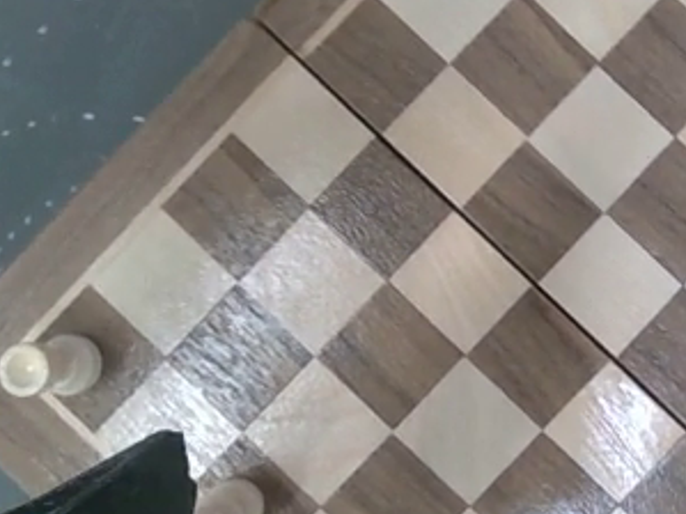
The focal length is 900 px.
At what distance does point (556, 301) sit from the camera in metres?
0.250

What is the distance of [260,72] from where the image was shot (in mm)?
267

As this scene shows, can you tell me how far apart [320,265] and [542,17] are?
95 millimetres

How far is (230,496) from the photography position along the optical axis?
0.247m

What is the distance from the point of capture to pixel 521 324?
9.88 inches

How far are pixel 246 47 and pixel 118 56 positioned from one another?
0.053 meters

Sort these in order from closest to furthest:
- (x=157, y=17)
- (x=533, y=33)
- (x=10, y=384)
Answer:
(x=10, y=384)
(x=533, y=33)
(x=157, y=17)

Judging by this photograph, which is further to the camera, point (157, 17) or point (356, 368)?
point (157, 17)

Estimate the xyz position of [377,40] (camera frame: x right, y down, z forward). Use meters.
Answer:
(0.010, -0.061, 0.263)

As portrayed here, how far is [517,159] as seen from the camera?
25.5 centimetres

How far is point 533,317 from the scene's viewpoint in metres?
0.251

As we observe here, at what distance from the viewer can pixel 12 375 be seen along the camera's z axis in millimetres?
238

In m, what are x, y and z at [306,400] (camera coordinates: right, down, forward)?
(-0.010, 0.041, 0.257)

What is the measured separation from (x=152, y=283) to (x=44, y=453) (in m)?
0.058

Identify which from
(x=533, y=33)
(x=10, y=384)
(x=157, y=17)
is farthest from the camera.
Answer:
(x=157, y=17)

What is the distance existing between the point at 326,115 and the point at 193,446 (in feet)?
0.333

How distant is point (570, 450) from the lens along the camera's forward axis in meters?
0.246

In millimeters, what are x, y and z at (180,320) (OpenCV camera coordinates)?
(-46, 18, 264)

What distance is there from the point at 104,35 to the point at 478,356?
156mm

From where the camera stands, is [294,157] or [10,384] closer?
[10,384]

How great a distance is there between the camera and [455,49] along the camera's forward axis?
0.260 metres
